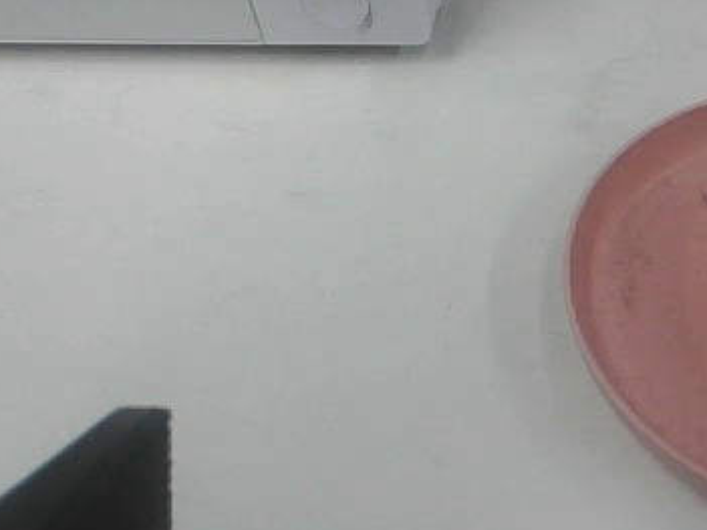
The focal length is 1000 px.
With columns numbered from the right edge, is the column shift that would bring the round pink plate @ (675,275) to the centre negative or positive?
Options: negative | positive
positive
With sorted(objs, key=lambda o: o.x), would the round pink plate @ (675,275) appear after or before a detection at the image's centre column?
Options: before | after
after
